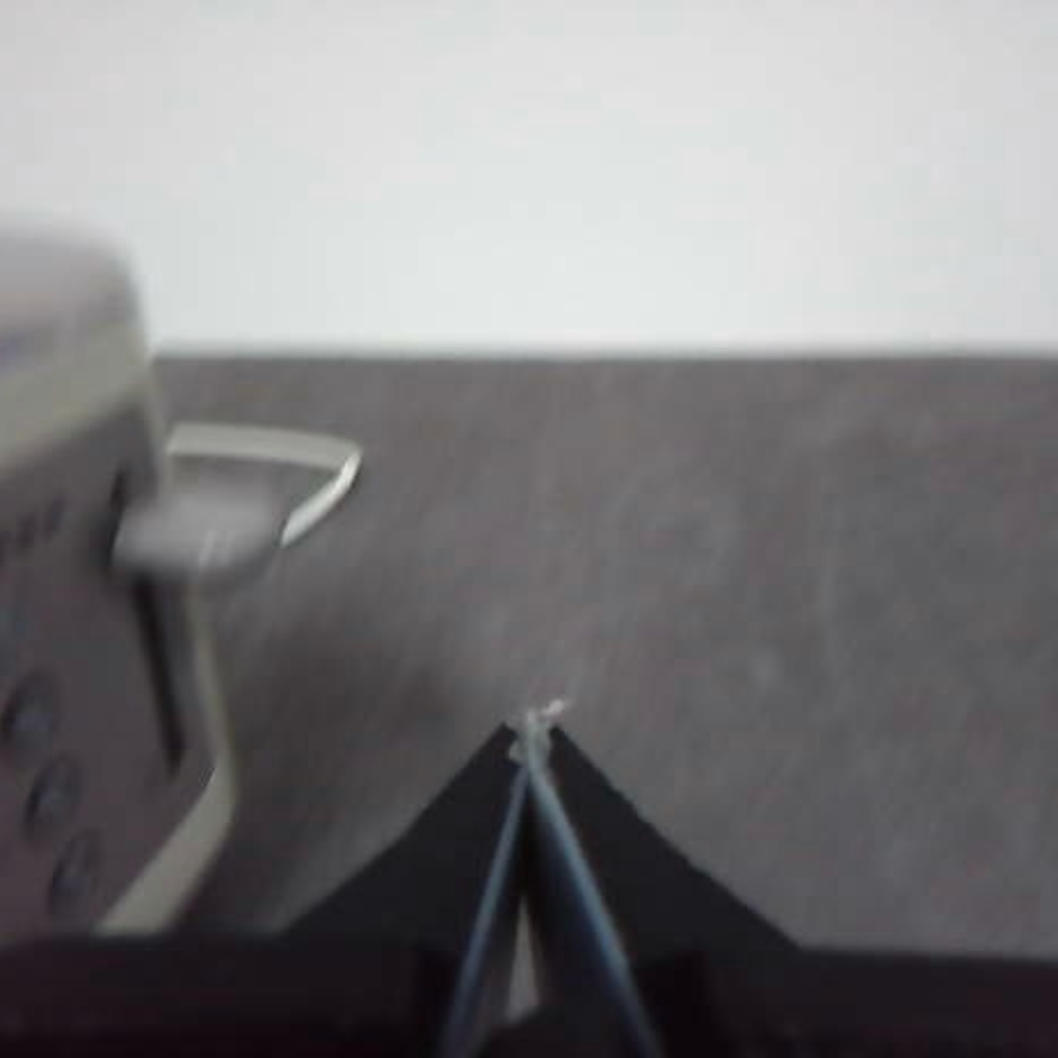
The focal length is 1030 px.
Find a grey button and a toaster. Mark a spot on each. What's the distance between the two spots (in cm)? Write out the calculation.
Grey button: pixel (33, 709), depth ≈ 19.7 cm
Toaster: pixel (17, 775), depth ≈ 19.5 cm
Gap in the image plane ≈ 1.2 cm
Depth gap = 19.7 - 19.5 = 0.2 cm
Total distance = sqrt(gap in the image plane^2 + depth gap^2) = sqrt(1.2^2 + 0.2^2) = 1.2 cm
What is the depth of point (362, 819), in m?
0.321
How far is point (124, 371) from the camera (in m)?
0.215
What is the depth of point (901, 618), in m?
0.425
